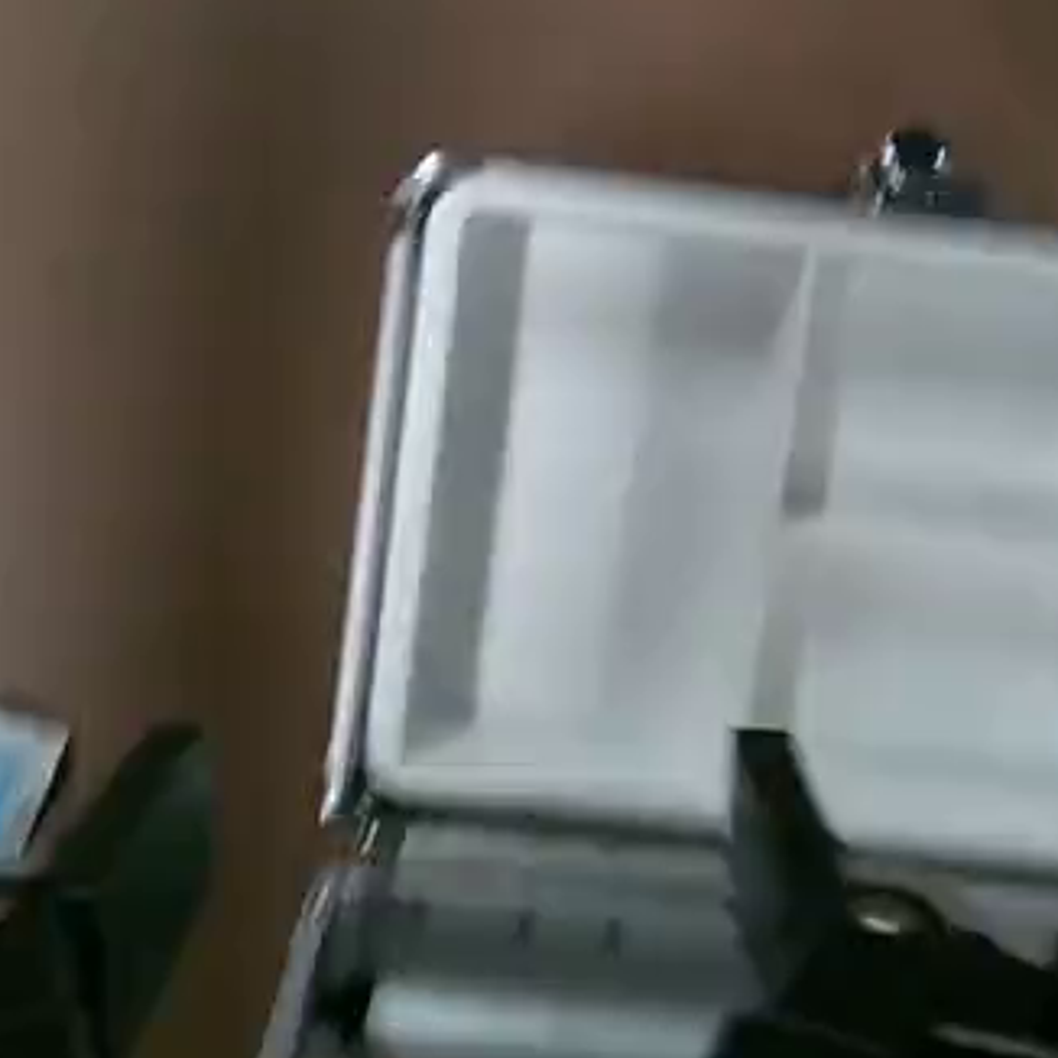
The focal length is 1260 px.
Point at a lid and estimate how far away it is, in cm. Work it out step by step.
Position in the image: (1023, 517)
Endpoints: (853, 841), (926, 222)
Apparent span = sqrt((926 - 853)^2 + (841 - 222)^2) = 623 px
Actual span ≈ 13.7 cm
Depth = focal length * actual span / apparent span = 1260 * 13.7 / 623 = 27.7 cm
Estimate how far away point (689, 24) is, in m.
0.412
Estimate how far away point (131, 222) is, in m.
0.411
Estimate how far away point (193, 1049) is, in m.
0.420
